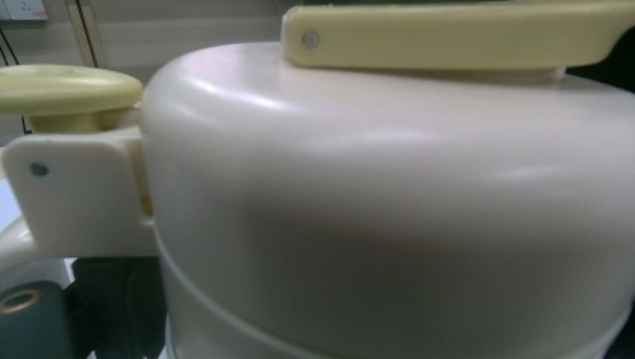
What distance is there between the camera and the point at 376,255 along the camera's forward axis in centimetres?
4.7

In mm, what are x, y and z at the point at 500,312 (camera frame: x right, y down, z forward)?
(28, 20, 49)

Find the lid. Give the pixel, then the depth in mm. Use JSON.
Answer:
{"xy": [391, 208], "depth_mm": 45}

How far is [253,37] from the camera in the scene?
1441 millimetres

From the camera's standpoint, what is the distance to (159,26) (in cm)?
121.1

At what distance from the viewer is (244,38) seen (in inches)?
55.84

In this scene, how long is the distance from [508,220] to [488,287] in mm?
11

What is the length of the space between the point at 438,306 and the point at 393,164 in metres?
0.023

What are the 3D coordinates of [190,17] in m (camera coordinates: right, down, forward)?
(-0.488, -0.621, 1.253)

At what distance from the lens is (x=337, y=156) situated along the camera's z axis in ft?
0.151

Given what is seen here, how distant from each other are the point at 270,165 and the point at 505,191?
0.032m

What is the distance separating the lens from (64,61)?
3.511 ft

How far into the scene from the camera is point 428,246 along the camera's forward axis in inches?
1.81

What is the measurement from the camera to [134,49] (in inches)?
47.06

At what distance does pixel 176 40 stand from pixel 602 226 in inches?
57.61
